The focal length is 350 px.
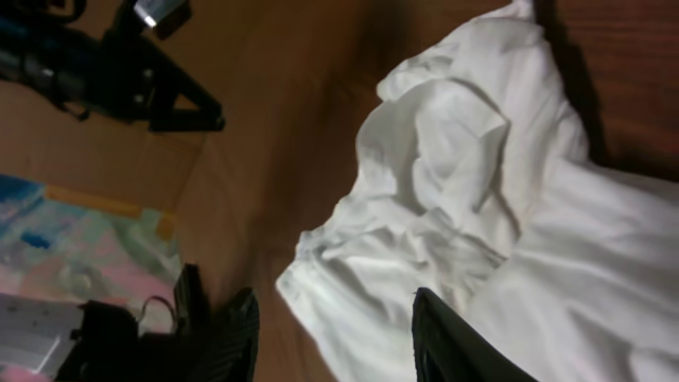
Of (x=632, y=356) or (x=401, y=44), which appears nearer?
(x=632, y=356)

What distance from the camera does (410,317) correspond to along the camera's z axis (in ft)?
0.75

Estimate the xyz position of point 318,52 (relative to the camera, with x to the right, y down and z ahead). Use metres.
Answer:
(-0.026, -0.205, 0.513)

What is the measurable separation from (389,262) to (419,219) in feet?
0.13

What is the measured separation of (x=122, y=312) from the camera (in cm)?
44.4

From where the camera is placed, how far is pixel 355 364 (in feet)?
0.84

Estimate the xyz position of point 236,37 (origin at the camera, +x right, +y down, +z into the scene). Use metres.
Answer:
(-0.264, -0.400, 0.901)

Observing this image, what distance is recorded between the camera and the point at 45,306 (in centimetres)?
39.2

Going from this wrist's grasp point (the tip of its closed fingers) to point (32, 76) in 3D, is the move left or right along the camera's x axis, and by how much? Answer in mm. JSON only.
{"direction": "left", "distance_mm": 245}

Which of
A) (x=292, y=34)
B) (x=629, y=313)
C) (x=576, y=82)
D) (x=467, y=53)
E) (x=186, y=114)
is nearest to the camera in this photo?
(x=629, y=313)

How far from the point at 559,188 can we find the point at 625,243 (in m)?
0.04

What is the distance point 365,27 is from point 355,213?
24.8cm

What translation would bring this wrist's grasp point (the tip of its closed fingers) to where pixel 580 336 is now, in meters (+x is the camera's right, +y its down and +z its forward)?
(0.093, 0.021, 0.035)

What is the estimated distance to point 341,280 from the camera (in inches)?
11.24

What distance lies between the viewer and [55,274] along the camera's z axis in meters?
0.93

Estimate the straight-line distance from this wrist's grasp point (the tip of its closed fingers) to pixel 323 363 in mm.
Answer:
236

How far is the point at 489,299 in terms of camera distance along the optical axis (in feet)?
0.56

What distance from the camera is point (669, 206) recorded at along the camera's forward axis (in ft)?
0.42

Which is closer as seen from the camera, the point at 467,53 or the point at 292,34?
the point at 467,53

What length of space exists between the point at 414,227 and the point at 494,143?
7.3 cm

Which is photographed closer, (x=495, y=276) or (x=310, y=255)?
(x=495, y=276)

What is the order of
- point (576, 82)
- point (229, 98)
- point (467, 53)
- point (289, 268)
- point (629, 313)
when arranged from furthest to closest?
point (229, 98), point (289, 268), point (467, 53), point (576, 82), point (629, 313)

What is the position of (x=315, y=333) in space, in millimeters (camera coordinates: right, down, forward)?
(-18, 126, 300)

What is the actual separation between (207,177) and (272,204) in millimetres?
382

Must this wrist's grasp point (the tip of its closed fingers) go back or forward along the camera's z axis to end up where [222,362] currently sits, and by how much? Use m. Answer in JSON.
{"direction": "back", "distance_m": 0.028}

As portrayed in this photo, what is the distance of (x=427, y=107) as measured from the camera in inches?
10.15

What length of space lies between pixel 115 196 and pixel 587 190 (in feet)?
3.38
